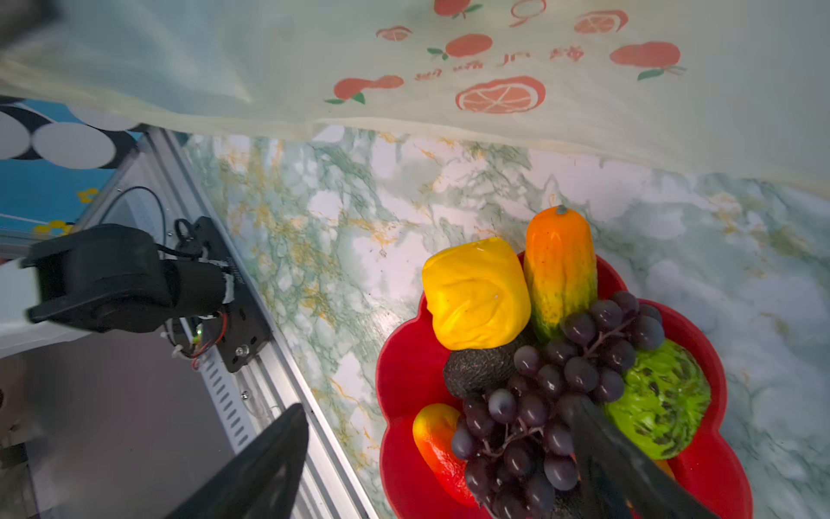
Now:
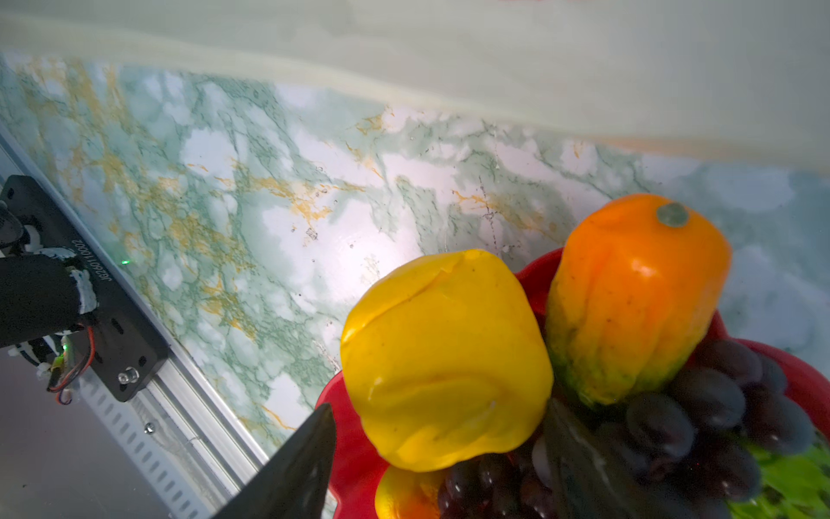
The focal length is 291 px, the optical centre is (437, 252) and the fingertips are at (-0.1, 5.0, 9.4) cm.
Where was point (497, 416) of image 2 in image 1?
[499, 307]
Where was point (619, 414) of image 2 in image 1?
[560, 326]
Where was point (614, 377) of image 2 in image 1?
[551, 297]
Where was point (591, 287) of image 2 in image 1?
[535, 248]
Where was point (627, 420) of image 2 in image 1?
[562, 326]
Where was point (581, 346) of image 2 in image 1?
[537, 284]
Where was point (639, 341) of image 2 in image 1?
[556, 270]
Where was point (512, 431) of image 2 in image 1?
[507, 322]
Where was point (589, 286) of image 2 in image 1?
[534, 248]
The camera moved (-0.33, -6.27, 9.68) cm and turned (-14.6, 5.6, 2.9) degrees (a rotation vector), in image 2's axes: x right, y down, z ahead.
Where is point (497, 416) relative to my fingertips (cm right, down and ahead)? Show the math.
Match in image 1: (499, 307)
Lens distortion: small
Corrected for the turn = (499, 307) rotated by (14.6, -5.6, -2.9) degrees = (470, 229)
Shift in y = 229 - 416 = -187 px
Pixels from centre = 229 - 252 = -23 px
Depth = (focal length × move down - pixels from centre × move ahead) / shift = (291 × (-6.27) - (-23) × 9.68) / (-187) = (-1824.57 - (-222.64)) / (-187) = -1601.93 / (-187) = 8.6 cm
Right of the camera ≈ 1.8 cm
Down from the camera ≈ 4.5 cm
Offset = (right, down, depth) - fingertips = (1.8, 4.5, 8.6) - (-0.1, 5.0, 9.4) = (1.9, -0.5, -0.8) cm
Between the fingers? yes
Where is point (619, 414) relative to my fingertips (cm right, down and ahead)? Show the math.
Match in image 1: (560, 326)
Lens distortion: small
Corrected for the turn = (560, 326) rotated by (14.6, -5.6, -2.9) degrees = (526, 244)
Shift in y = 244 - 414 = -170 px
Pixels from centre = 244 - 252 = -8 px
Depth = (focal length × move down - pixels from centre × move ahead) / shift = (291 × (-6.27) - (-8) × 9.68) / (-170) = (-1824.57 - (-77.44)) / (-170) = -1747.13 / (-170) = 10.3 cm
Right of the camera ≈ 6.5 cm
Down from the camera ≈ 5.4 cm
Offset = (right, down, depth) - fingertips = (6.5, 5.4, 10.3) - (-0.1, 5.0, 9.4) = (6.6, 0.4, 0.9) cm
Between the fingers? no
